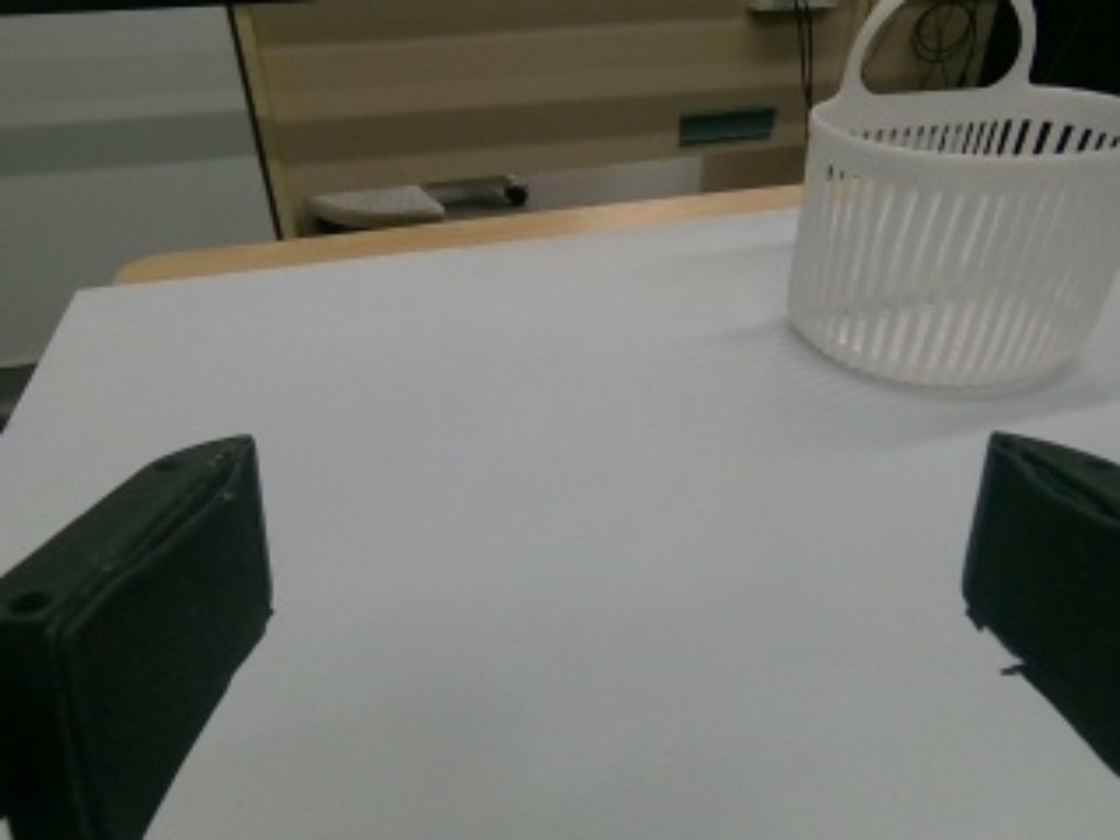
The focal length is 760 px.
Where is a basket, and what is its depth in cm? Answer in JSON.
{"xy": [981, 187], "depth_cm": 25.3}
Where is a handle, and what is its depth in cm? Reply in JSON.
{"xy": [1013, 78], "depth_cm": 32.7}
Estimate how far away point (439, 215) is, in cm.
192.9
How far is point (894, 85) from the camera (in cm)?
155.8
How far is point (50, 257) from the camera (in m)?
1.291
